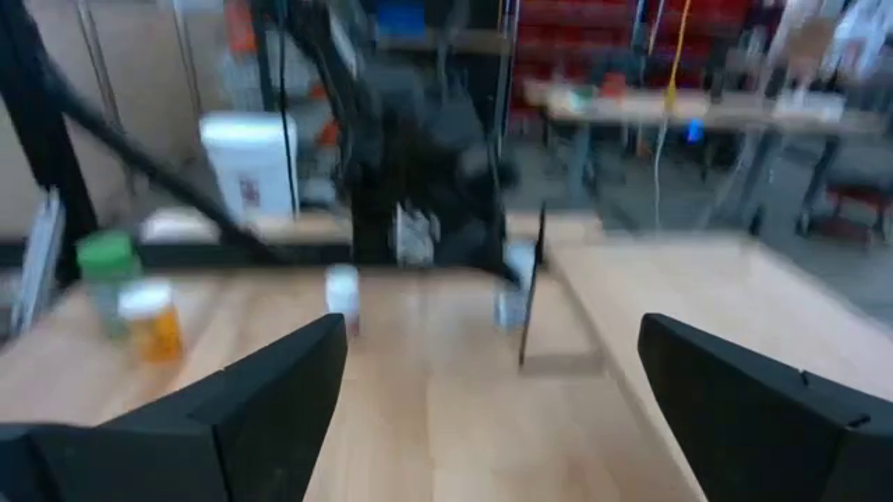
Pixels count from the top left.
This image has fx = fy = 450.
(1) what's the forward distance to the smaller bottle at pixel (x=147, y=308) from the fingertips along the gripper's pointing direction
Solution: ~10.6 inches
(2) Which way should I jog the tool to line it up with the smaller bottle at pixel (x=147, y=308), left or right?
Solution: left
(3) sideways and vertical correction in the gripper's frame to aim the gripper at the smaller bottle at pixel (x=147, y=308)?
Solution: left: 11.3 inches and down: 5.4 inches
